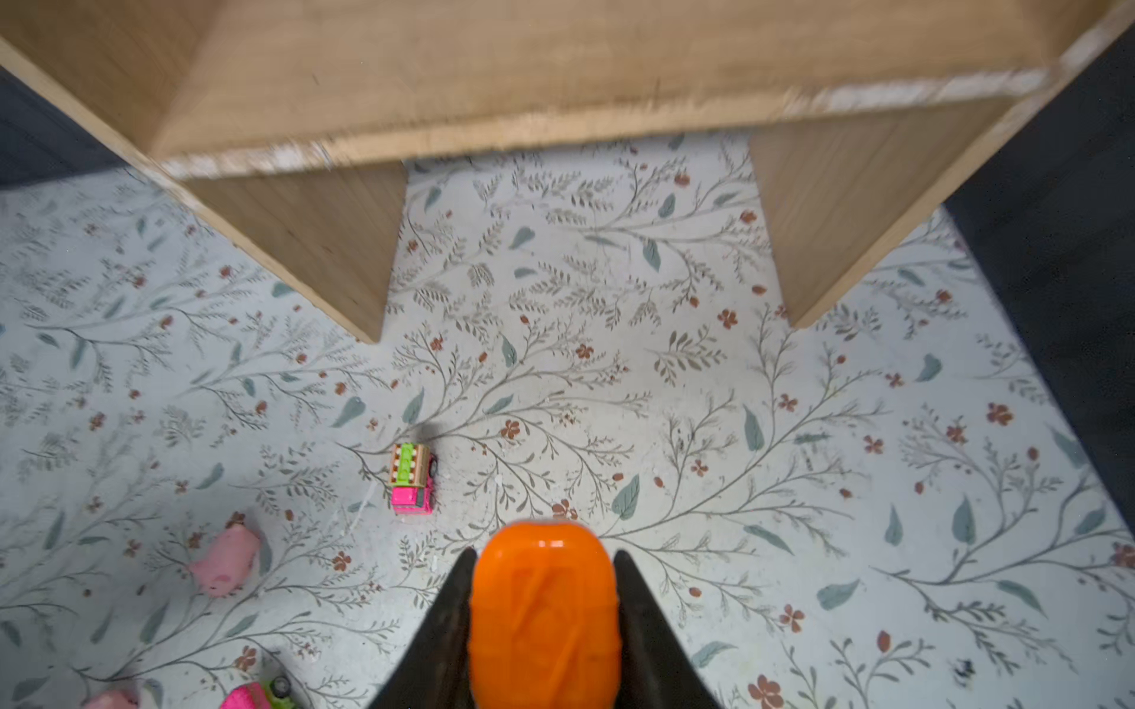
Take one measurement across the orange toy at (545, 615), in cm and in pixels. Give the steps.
Actual span ~ 2.6 cm
Opposite edges: (471, 615), (618, 615)
Span in the image = 618 - 471 = 147 px
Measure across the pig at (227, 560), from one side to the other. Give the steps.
Actual span ~ 3.5 cm
Opposite edges: (211, 545), (245, 578)
Span in the image = sqrt((245 - 211)**2 + (578 - 545)**2) = 47 px
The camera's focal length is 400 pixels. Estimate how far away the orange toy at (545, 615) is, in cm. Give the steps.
Distance = focal length * actual span / span in the image = 400 * 2.6 / 147 = 7.1 cm
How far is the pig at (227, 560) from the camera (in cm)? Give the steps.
Distance = focal length * actual span / span in the image = 400 * 3.5 / 47 = 29.8 cm
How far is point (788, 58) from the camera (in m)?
0.158
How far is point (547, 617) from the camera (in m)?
0.067
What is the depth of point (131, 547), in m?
0.340
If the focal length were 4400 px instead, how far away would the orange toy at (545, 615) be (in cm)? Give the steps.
Distance = focal length * actual span / span in the image = 4400 * 2.6 / 147 = 77.8 cm
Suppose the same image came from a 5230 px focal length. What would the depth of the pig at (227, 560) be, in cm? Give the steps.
Distance = focal length * actual span / span in the image = 5230 * 3.5 / 47 = 389.5 cm
